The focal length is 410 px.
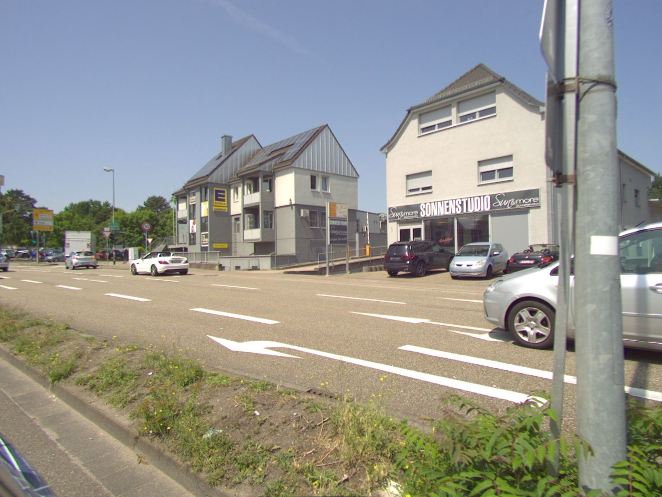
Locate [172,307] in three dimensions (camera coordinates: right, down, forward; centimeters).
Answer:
(-380, 138, 995)

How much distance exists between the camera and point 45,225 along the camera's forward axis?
45.4m

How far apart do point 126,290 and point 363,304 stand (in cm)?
977

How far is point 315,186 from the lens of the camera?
118 ft

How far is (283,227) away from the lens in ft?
116

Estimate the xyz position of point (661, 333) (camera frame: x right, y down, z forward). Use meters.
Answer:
(3.48, 0.86, 4.31)

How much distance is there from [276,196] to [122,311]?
2707cm

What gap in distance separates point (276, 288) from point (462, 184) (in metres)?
13.2

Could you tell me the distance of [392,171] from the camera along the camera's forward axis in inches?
1042

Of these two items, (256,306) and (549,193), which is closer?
(256,306)

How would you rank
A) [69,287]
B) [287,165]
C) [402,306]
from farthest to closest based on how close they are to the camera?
[287,165] → [69,287] → [402,306]

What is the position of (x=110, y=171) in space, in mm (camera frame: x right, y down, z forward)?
(-23918, -8086, 45022)

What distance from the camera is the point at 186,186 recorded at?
43.1 m

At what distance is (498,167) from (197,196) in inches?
1196

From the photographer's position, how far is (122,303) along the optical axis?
11.0 m

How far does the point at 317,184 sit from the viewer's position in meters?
36.1

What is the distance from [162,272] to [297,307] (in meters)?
13.8

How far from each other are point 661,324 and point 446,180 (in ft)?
65.8

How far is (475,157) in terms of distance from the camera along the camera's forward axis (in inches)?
875

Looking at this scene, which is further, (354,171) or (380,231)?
(380,231)

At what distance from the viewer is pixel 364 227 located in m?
45.4

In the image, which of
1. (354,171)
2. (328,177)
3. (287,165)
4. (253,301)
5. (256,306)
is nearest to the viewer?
(256,306)

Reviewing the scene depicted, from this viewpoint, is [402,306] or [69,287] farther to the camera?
[69,287]
